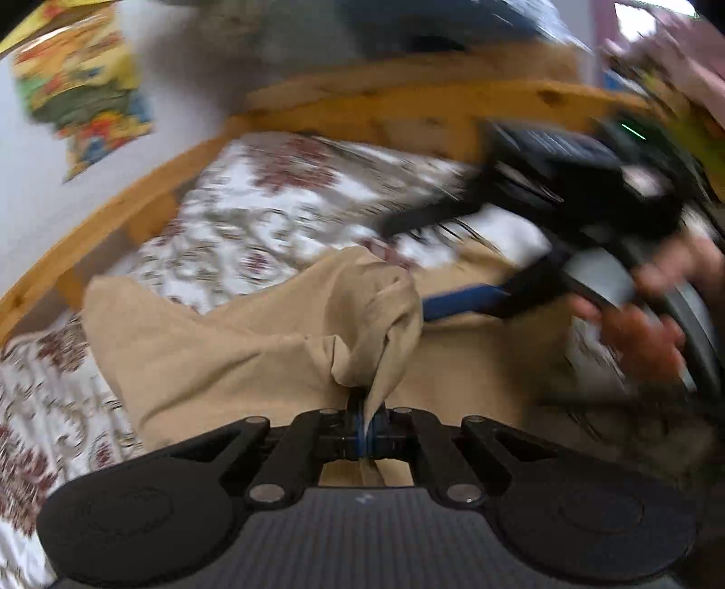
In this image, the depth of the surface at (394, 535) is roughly 4.9 cm.
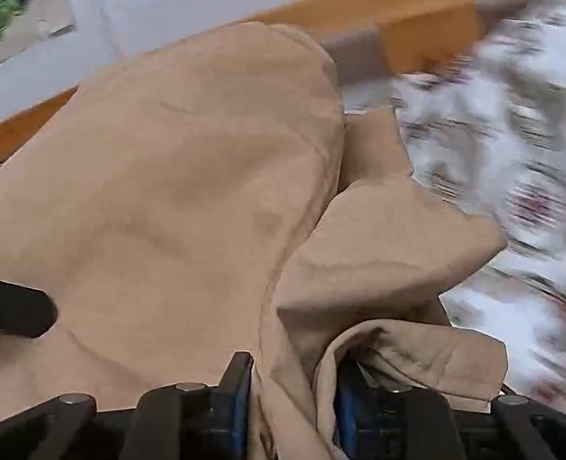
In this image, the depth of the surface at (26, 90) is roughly 75.7 cm.
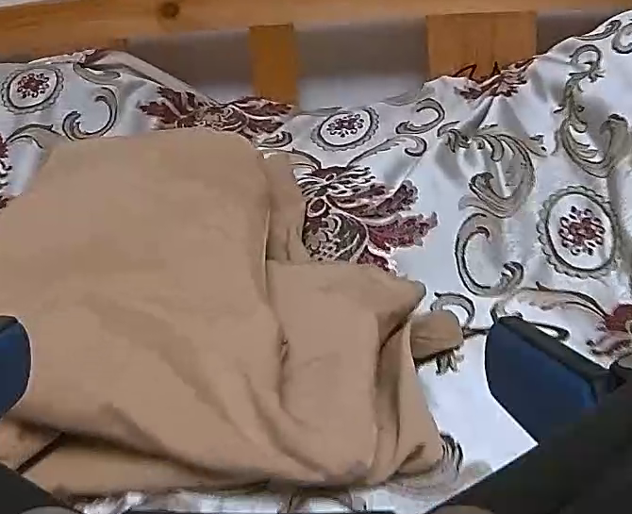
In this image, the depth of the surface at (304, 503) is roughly 31.9 cm.
